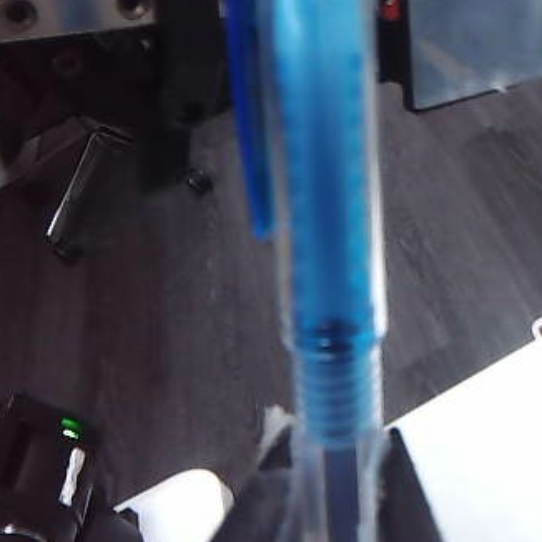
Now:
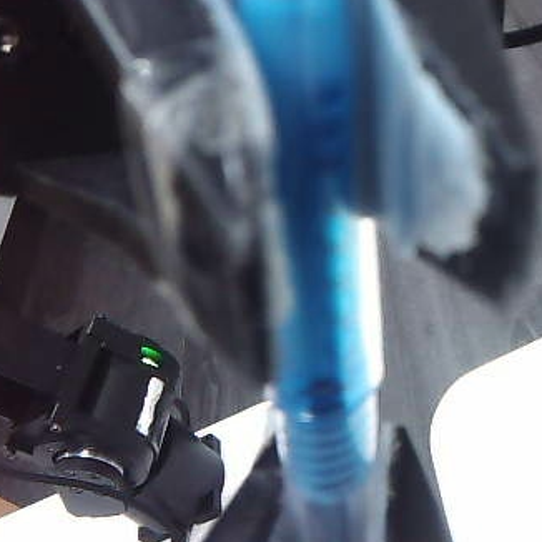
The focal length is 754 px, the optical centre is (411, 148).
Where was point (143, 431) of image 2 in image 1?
[67, 501]
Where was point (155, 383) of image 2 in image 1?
[77, 453]
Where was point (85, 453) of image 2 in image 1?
[8, 528]
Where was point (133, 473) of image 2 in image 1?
out of view
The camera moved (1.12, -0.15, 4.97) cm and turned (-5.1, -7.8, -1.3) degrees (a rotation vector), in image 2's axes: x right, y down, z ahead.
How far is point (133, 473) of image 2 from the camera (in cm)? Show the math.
Match in image 1: out of view, so can't triangulate
Depth ≈ 40.8 cm
